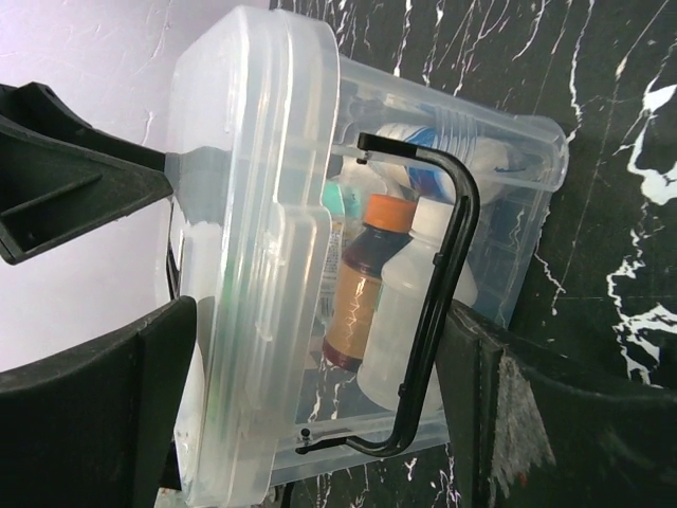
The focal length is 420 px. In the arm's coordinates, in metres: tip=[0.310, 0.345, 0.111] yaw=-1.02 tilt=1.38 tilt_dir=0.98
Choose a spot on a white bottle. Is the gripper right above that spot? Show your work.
White bottle: at (407, 272)
Going straight down, the gripper lands at: (316, 304)
Offset right in the image ≈ 0.019 m
Offset up in the image ≈ 0.010 m
Image right, in the arm's axes = (cos(yaw), sin(yaw)) = (cos(-1.02), sin(-1.02)) = (0.523, -0.852)
Image up, in the arm's axes = (-sin(yaw), cos(yaw)) = (0.852, 0.523)
Move = offset right × image right + offset up × image up = 0.019 × (0.523, -0.852) + 0.010 × (0.852, 0.523) = (0.018, -0.011) m
Goal = tip + move = (0.310, 0.345) + (0.018, -0.011) = (0.328, 0.334) m
Distance to move = √(0.018² + (-0.011)²) = 0.021 m
Lined up (within 0.02 m)? 0.021 ≥ 0.02, so no
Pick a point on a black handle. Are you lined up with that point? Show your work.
Black handle: at (450, 258)
Going straight down, the gripper lands at: (316, 304)
Offset right in the image ≈ 0.043 m
Offset up in the image ≈ 0.010 m
Image right, in the arm's axes = (cos(yaw), sin(yaw)) = (cos(-1.02), sin(-1.02)) = (0.523, -0.852)
Image up, in the arm's axes = (-sin(yaw), cos(yaw)) = (0.852, 0.523)
Move = offset right × image right + offset up × image up = 0.043 × (0.523, -0.852) + 0.010 × (0.852, 0.523) = (0.031, -0.031) m
Goal = tip + move = (0.310, 0.345) + (0.031, -0.031) = (0.341, 0.314) m
Distance to move = √(0.031² + (-0.031)²) = 0.044 m
Lined up (within 0.02 m)? 0.044 ≥ 0.02, so no
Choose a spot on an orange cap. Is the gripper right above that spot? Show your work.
Orange cap: at (396, 221)
Going straight down, the gripper lands at: (316, 304)
Offset right in the image ≈ 0.019 m
Offset up in the image ≈ 0.028 m
Image right, in the arm's axes = (cos(yaw), sin(yaw)) = (cos(-1.02), sin(-1.02)) = (0.523, -0.852)
Image up, in the arm's axes = (-sin(yaw), cos(yaw)) = (0.852, 0.523)
Move = offset right × image right + offset up × image up = 0.019 × (0.523, -0.852) + 0.028 × (0.852, 0.523) = (0.034, -0.002) m
Goal = tip + move = (0.310, 0.345) + (0.034, -0.002) = (0.344, 0.343) m
Distance to move = √(0.034² + (-0.002)²) = 0.034 m
Lined up (within 0.02 m)? 0.034 ≥ 0.02, so no
